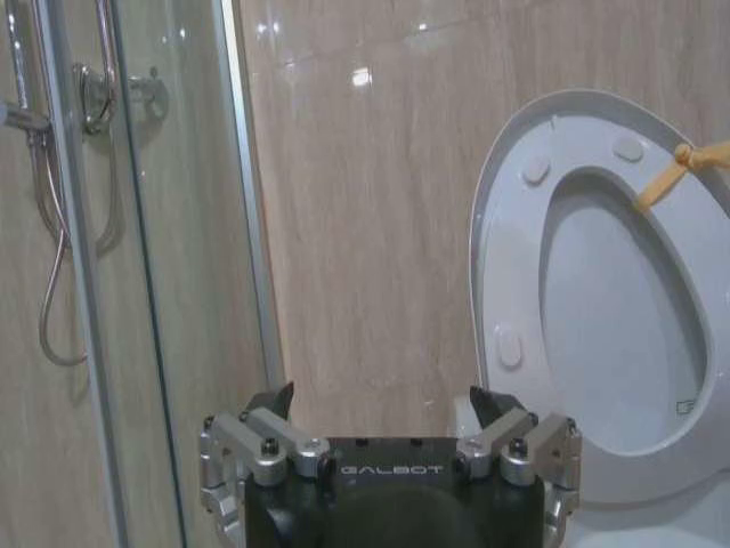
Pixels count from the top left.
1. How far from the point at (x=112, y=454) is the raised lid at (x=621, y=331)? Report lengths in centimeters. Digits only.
68.7
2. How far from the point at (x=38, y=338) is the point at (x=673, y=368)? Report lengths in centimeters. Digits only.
134.1
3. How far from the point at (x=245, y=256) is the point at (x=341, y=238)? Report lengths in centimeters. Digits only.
21.8
